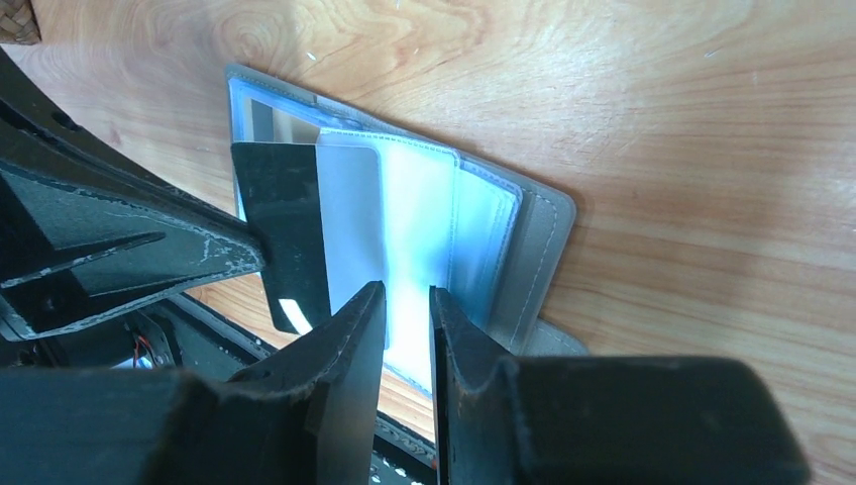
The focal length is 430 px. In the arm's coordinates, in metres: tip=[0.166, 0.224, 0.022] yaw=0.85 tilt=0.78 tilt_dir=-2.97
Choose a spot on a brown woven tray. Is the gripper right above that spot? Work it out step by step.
Brown woven tray: at (25, 27)
Spot straight below the gripper: (418, 284)
Error right in the image ≈ -0.379 m
Error up in the image ≈ 0.096 m
Image right, in the arm's axes = (cos(yaw), sin(yaw)) = (cos(0.85), sin(0.85)) = (0.660, 0.751)
Image up, in the arm's axes = (-sin(yaw), cos(yaw)) = (-0.751, 0.660)
Move = error right × image right + error up × image up = -0.379 × (0.660, 0.751) + 0.096 × (-0.751, 0.660) = (-0.322, -0.221) m
Goal = tip + move = (0.166, 0.224) + (-0.322, -0.221) = (-0.156, 0.003) m
Length of the move = √((-0.322)² + (-0.221)²) = 0.391 m
Lined up (within 0.02 m)? 0.391 ≥ 0.02, so no
